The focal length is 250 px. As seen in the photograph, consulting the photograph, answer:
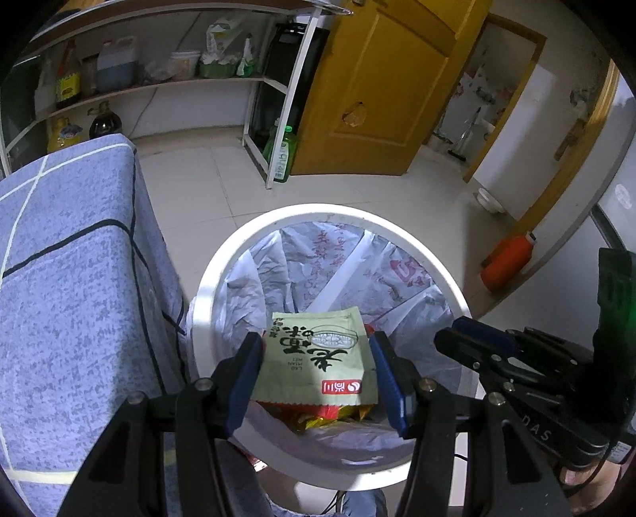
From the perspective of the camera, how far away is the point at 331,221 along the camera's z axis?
236 mm

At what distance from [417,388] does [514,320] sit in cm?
69.5

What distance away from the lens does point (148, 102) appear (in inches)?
25.74

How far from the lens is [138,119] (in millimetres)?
688

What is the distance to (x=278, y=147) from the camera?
2.479ft

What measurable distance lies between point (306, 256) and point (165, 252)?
18.3cm

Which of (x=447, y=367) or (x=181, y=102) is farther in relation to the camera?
(x=181, y=102)

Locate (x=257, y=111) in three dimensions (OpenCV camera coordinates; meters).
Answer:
(-0.254, -0.714, 0.892)

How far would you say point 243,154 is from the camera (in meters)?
1.008

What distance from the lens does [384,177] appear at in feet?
4.163

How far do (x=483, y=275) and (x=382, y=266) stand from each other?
3.179 ft

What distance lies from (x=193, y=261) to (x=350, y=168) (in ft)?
2.795

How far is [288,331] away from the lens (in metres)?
0.120

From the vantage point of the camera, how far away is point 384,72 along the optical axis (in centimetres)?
71.2

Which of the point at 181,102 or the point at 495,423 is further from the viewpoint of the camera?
the point at 181,102

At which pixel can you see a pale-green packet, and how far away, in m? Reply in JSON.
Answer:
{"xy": [316, 358], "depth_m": 0.110}

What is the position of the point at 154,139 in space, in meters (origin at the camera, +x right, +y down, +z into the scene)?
(-0.739, -0.614, 0.816)

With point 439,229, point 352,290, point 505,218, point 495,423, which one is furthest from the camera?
point 505,218
